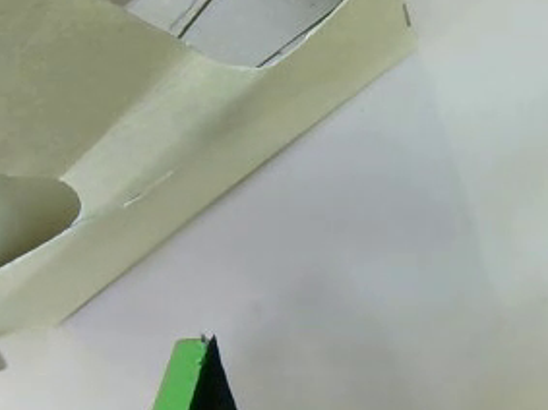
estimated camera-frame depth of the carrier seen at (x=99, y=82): 0.135 m
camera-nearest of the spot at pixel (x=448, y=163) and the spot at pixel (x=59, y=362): The spot at pixel (x=448, y=163)
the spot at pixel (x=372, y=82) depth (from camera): 0.239 m
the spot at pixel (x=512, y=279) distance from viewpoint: 0.224 m
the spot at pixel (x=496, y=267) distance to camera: 0.226 m
